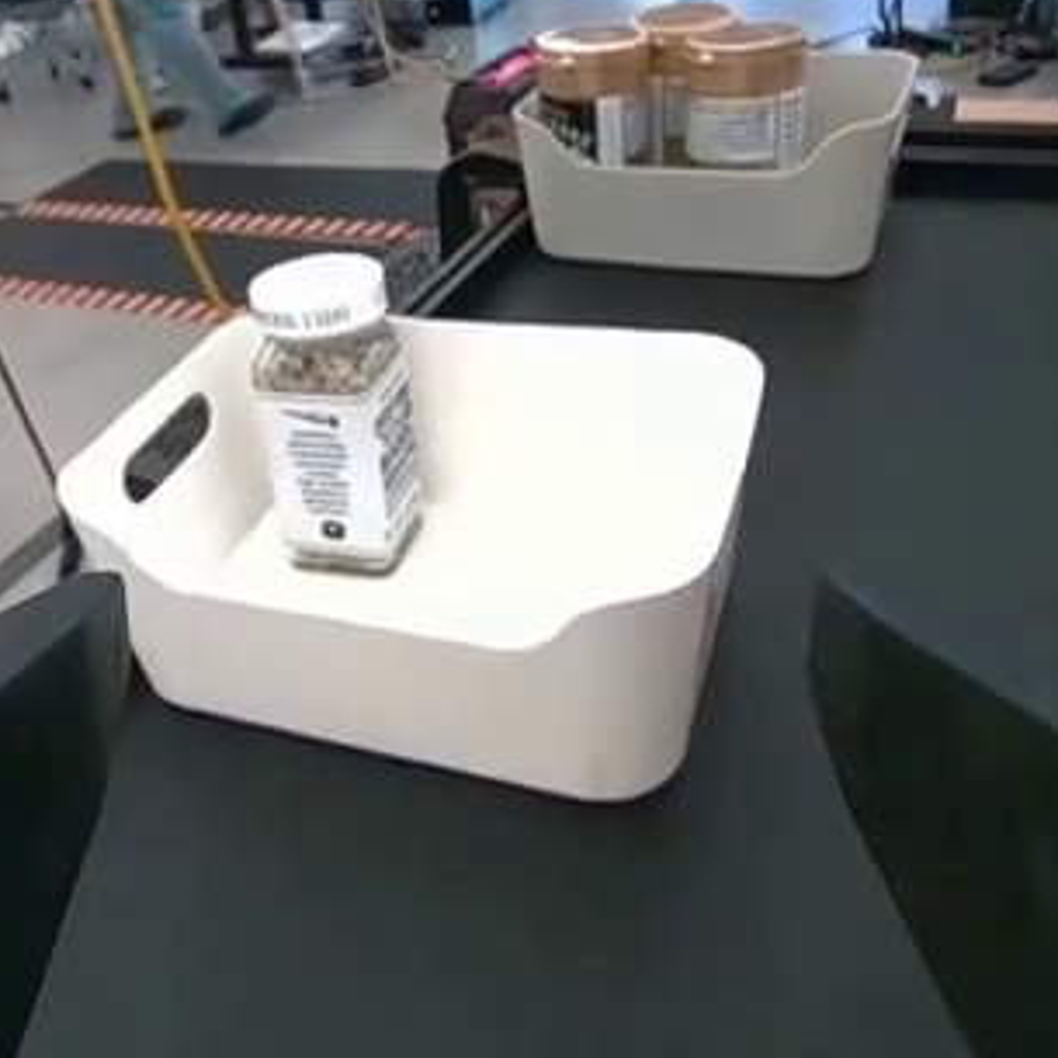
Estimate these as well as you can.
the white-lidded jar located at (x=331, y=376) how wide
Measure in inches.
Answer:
2.0
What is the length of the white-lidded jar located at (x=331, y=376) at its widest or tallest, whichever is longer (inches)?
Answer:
4.4
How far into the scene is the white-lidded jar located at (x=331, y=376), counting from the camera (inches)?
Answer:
14.8
